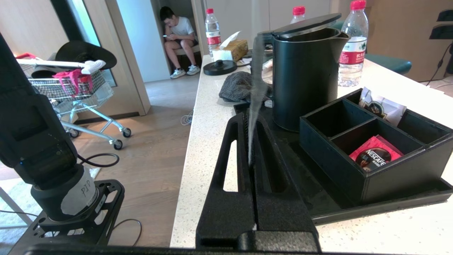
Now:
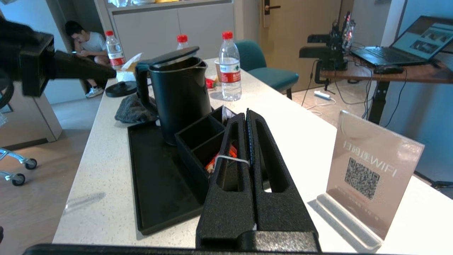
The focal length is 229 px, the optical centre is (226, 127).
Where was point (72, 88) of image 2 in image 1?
[160, 68]
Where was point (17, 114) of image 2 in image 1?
[120, 88]
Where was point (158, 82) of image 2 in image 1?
[284, 55]
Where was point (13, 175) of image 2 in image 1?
[114, 140]
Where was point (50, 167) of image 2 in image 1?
[141, 138]
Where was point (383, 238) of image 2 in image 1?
out of view
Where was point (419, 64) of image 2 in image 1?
out of view
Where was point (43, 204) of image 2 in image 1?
[135, 168]
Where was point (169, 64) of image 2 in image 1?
[302, 34]
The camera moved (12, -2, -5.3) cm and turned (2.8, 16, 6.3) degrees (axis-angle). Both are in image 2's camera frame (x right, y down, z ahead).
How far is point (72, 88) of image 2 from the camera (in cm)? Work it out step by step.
In image 1: (160, 68)
Lens distortion: small
Corrected for the turn = (160, 68) rotated by (-2.8, -16, -6.3) degrees = (77, 85)
Parallax in x = 77 - 72 = 5 px, too small to triangulate
Depth by eye ≈ 318.8 cm
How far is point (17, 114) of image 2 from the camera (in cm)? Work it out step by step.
In image 1: (120, 88)
Lens distortion: small
Corrected for the turn = (120, 88) rotated by (-2.8, -16, -6.3) degrees = (25, 111)
Parallax in x = 25 - 17 = 8 px, too small to triangulate
Depth by eye ≈ 206.4 cm
